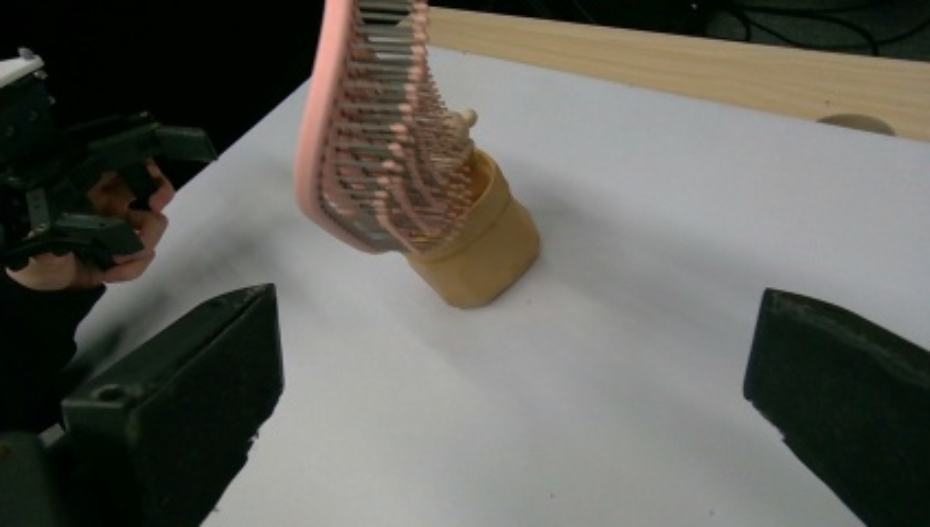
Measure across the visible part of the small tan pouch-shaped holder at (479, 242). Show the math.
Actual size ≈ 7.8 cm
Opposite edges: (443, 298), (511, 195)
Apparent size = √((511 − 443)² + (298 − 195)²) = 123 px
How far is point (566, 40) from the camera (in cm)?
49.3
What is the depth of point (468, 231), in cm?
26.3
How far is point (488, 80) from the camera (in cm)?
46.3
